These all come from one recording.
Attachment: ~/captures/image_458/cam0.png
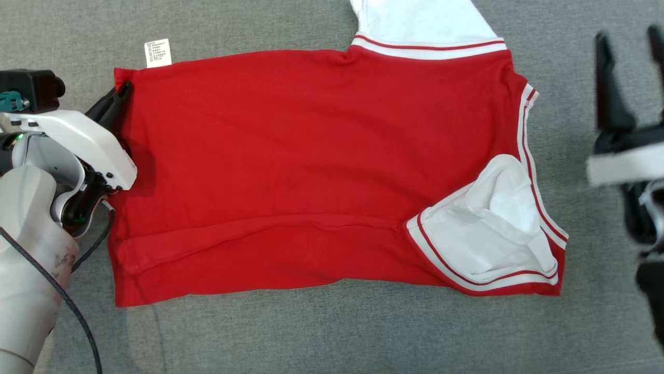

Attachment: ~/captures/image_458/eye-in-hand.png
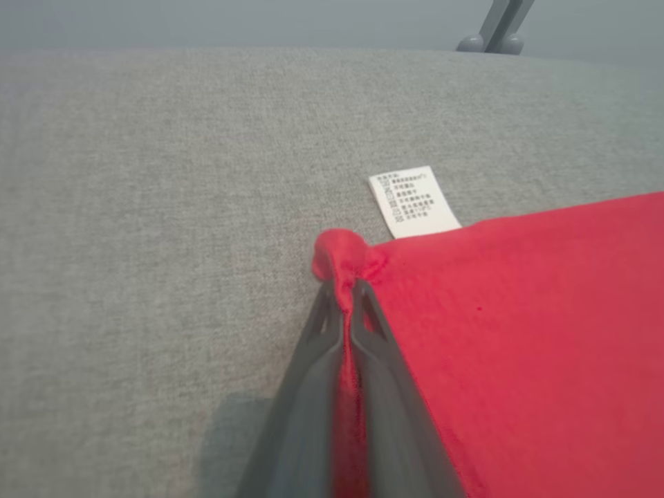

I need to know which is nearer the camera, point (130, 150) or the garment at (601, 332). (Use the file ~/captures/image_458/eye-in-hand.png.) The garment at (601, 332), I think.
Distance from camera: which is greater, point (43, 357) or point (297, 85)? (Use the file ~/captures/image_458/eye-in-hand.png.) That's point (297, 85).
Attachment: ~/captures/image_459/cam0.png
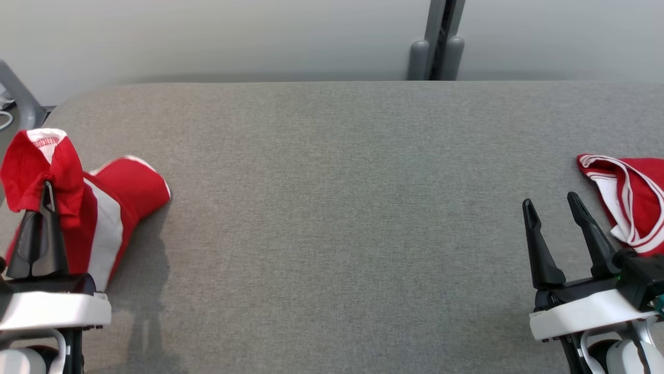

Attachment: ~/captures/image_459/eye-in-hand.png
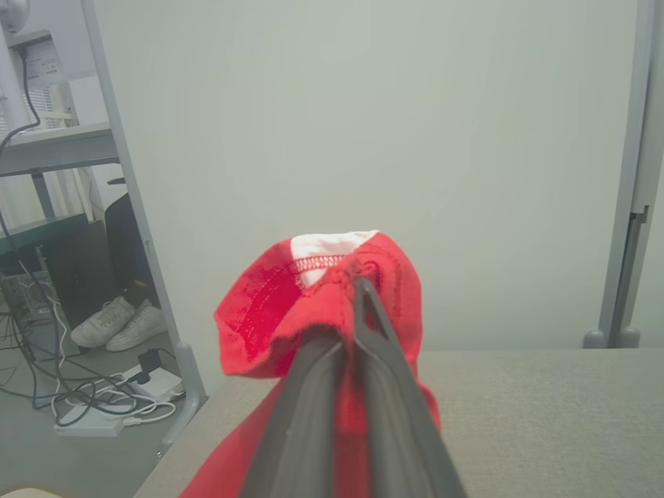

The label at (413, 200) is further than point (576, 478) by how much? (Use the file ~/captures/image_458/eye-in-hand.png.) By about 5 cm.
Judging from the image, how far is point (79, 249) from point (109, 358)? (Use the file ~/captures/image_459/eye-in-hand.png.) approx 46 cm
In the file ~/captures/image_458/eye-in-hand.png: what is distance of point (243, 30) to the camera Approximately 41 cm.
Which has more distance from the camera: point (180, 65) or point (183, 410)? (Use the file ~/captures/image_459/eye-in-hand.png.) point (183, 410)
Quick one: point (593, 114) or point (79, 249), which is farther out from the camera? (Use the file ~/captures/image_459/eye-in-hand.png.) Point (79, 249), by depth.
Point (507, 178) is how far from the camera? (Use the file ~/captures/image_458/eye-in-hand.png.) It's about 14 cm away.
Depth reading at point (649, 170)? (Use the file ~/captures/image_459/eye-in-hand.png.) Close to 58 cm.
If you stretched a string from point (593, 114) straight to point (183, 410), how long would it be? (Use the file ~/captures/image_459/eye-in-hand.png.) That's roughly 111 cm.
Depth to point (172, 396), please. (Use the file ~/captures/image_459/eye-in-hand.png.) About 105 cm from the camera.
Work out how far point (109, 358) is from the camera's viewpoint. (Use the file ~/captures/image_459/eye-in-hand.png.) Somewhere near 133 cm.
